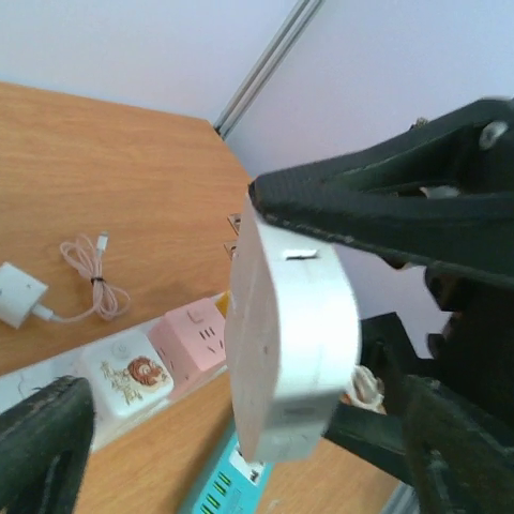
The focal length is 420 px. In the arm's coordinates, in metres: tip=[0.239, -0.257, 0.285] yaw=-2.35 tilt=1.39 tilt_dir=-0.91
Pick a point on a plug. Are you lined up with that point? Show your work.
Plug: at (290, 343)
Where the gripper would land if lowered vertically: (246, 402)
Error right in the picture ≈ -0.004 m
Error up in the picture ≈ 0.001 m
Picture right, in the arm's axes = (cos(yaw), sin(yaw)) = (cos(-2.35), sin(-2.35)) = (-0.703, -0.711)
Picture up, in the arm's axes = (-sin(yaw), cos(yaw)) = (0.711, -0.703)
Move = error right * picture right + error up * picture up = -0.004 * (-0.703, -0.711) + 0.001 * (0.711, -0.703) = (0.004, 0.002) m
Target = tip + move = (0.239, -0.257) + (0.004, 0.002) = (0.243, -0.255) m
Distance to move = sqrt(0.004^2 + 0.002^2) = 0.004 m
Lined up (within 0.02 m)? 0.004 < 0.02, so yes
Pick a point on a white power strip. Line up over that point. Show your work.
White power strip: at (6, 391)
Where the gripper would land if lowered vertically: (246, 402)
Error right in the picture ≈ -0.041 m
Error up in the picture ≈ 0.114 m
Picture right, in the arm's axes = (cos(yaw), sin(yaw)) = (cos(-2.35), sin(-2.35)) = (-0.703, -0.711)
Picture up, in the arm's axes = (-sin(yaw), cos(yaw)) = (0.711, -0.703)
Move = error right * picture right + error up * picture up = -0.041 * (-0.703, -0.711) + 0.114 * (0.711, -0.703) = (0.110, -0.051) m
Target = tip + move = (0.239, -0.257) + (0.110, -0.051) = (0.349, -0.308) m
Distance to move = sqrt(0.110^2 + (-0.051)^2) = 0.121 m
Lined up before moving (within 0.02 m)? 0.121 >= 0.02, so no
